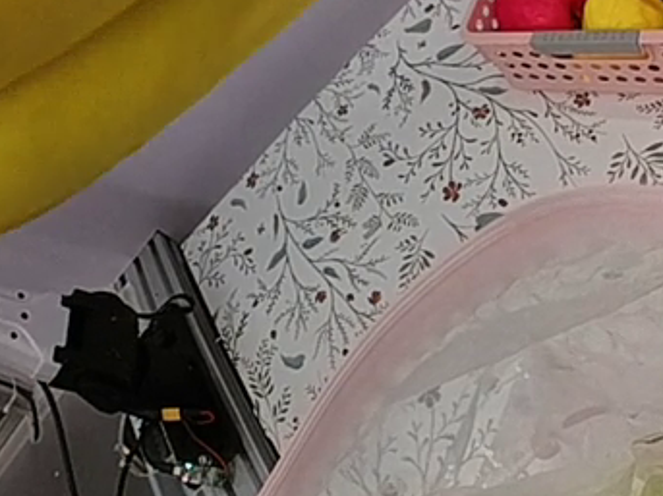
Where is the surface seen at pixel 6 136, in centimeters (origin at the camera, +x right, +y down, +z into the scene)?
(-4.2, -1.3, 7.7)

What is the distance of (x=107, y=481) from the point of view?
0.635 meters

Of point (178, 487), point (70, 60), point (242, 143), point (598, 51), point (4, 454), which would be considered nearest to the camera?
point (70, 60)

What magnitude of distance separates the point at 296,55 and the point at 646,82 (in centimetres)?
40.5

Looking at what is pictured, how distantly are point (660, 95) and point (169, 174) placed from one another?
1.706ft

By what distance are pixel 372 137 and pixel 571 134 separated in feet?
0.647

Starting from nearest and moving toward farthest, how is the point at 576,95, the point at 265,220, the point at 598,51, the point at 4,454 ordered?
1. the point at 598,51
2. the point at 576,95
3. the point at 265,220
4. the point at 4,454

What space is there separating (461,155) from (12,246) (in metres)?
0.505

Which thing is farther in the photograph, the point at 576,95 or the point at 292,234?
the point at 292,234

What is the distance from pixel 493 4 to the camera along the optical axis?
47.6 cm

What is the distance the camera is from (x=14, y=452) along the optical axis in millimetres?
786

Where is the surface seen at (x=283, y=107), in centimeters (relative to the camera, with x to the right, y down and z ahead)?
(-5.7, -16.0, 74.2)

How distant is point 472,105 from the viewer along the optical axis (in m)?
0.543

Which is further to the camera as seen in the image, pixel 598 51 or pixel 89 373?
pixel 89 373

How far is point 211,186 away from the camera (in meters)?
0.764

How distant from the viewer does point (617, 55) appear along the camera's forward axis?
1.263 feet

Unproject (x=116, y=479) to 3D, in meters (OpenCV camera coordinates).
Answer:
(-0.223, 0.238, 0.629)

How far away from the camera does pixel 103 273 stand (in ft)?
2.520

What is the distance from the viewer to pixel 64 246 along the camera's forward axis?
2.375 ft

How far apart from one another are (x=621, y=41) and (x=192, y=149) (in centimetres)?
48.9

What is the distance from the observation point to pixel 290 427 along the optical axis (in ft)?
1.708

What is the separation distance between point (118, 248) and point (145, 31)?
2.353ft

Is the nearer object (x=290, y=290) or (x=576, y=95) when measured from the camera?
(x=576, y=95)
